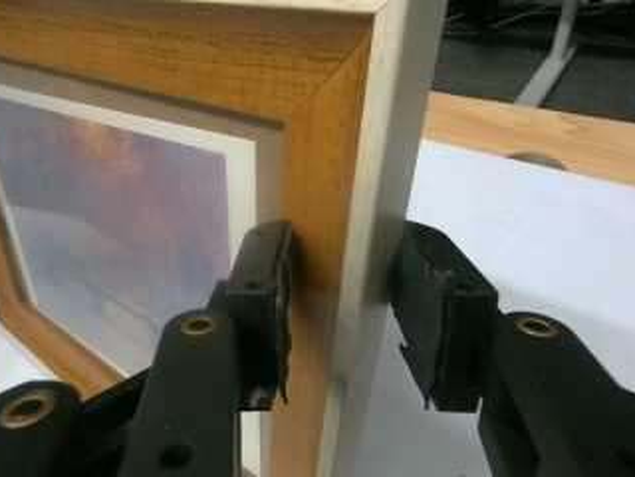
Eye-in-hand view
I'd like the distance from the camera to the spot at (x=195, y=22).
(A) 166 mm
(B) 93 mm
B
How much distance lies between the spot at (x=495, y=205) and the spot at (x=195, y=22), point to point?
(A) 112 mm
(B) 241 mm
B
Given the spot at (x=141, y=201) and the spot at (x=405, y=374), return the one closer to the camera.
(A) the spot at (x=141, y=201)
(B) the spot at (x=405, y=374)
A
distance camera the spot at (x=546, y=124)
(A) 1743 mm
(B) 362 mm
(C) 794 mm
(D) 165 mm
B
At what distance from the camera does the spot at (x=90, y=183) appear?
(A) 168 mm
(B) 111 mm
A
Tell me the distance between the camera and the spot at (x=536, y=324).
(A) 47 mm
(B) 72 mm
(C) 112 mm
B
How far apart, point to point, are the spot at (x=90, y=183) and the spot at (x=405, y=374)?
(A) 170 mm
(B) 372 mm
A
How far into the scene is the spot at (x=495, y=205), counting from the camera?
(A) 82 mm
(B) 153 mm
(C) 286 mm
C
